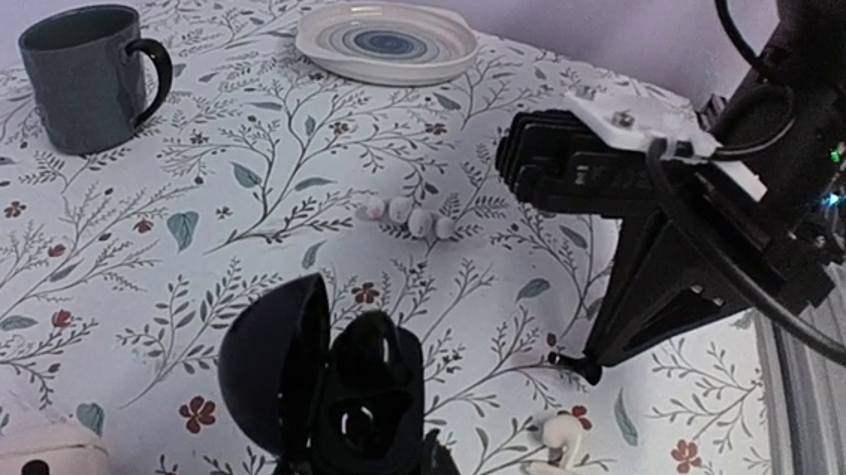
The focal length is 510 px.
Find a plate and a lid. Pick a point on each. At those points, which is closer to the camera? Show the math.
Plate: at (378, 44), depth ≈ 49.9 cm
Lid: at (272, 354), depth ≈ 8.6 cm
Compare the depths: 8.6 < 49.9
Answer: lid
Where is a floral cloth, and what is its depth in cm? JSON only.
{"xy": [66, 287], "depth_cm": 24.2}
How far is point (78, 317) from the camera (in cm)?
22.9
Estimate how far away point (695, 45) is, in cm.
51.9
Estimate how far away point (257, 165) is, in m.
0.34
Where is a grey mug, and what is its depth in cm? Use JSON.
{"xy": [84, 53], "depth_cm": 28.0}
